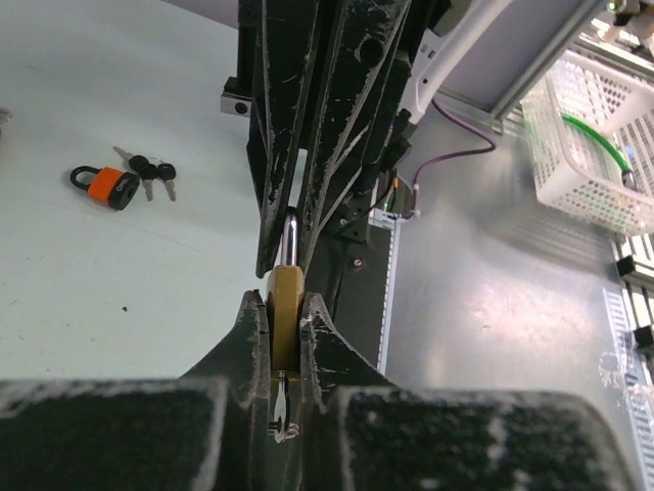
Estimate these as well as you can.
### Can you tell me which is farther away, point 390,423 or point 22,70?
Point 22,70.

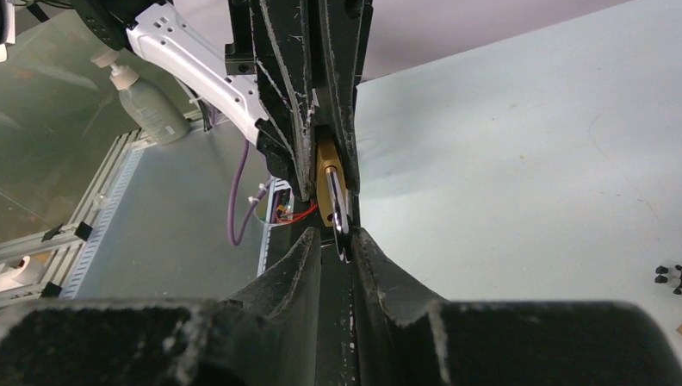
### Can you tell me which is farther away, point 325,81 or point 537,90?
Point 537,90.

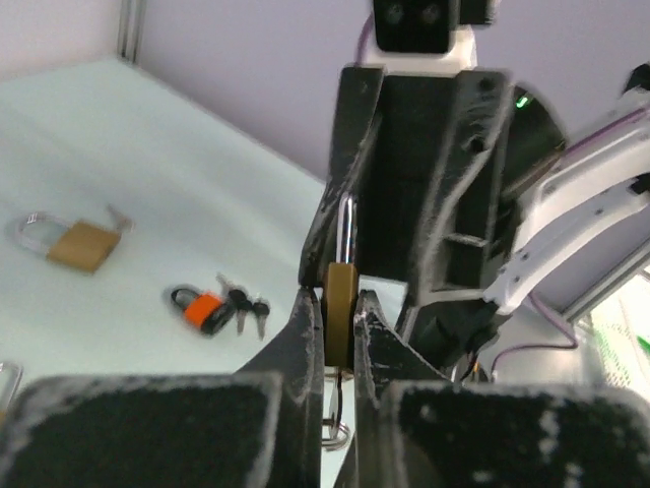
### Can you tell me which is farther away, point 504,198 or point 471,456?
Point 504,198.

